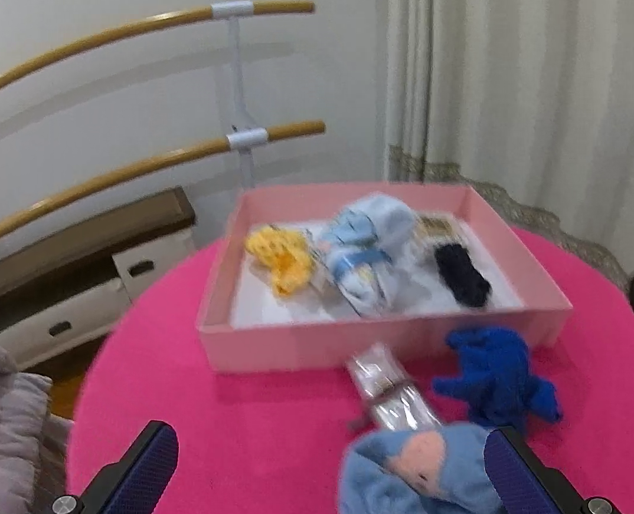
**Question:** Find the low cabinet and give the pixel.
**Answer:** (81, 276)

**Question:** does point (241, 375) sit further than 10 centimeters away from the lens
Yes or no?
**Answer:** yes

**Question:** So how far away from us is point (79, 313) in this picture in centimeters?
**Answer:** It's 117.6 centimeters away.

